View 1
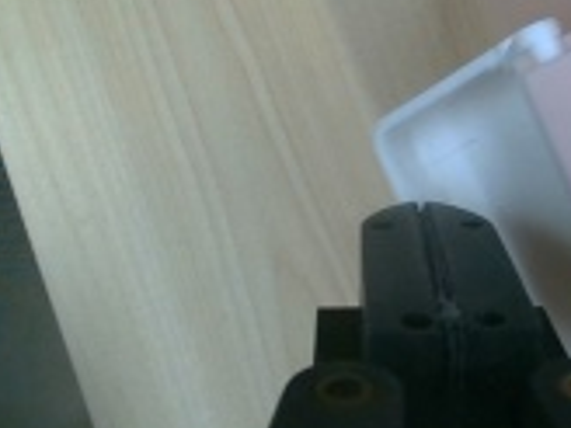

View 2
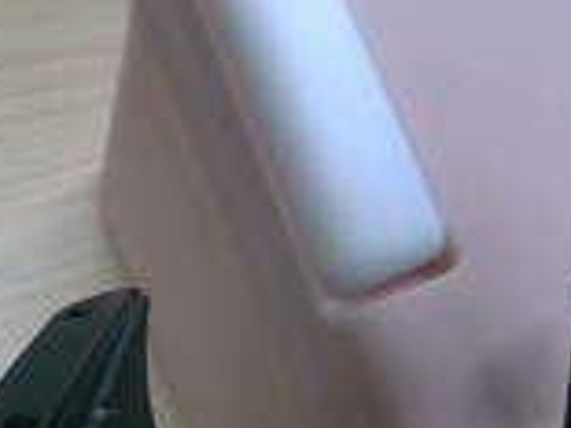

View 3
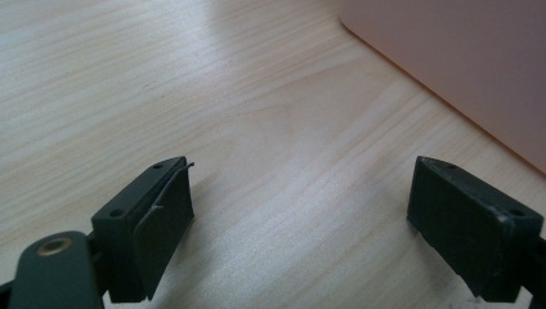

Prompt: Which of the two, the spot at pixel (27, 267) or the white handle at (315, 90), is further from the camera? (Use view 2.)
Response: The spot at pixel (27, 267)

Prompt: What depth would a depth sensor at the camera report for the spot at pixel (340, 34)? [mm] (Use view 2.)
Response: 110 millimeters

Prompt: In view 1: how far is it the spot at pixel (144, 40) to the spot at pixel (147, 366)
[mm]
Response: 97 millimeters

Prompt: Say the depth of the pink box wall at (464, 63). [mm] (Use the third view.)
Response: 111 millimeters

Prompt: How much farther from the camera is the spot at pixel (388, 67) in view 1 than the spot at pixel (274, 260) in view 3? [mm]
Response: 114 millimeters

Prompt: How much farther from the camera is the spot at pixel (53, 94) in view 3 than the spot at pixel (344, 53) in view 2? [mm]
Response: 22 millimeters

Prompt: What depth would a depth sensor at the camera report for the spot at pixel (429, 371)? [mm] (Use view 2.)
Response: 116 millimeters

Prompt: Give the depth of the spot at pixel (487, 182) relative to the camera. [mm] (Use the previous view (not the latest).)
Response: 118 millimeters

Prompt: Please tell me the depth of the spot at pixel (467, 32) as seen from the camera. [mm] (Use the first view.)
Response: 203 millimeters

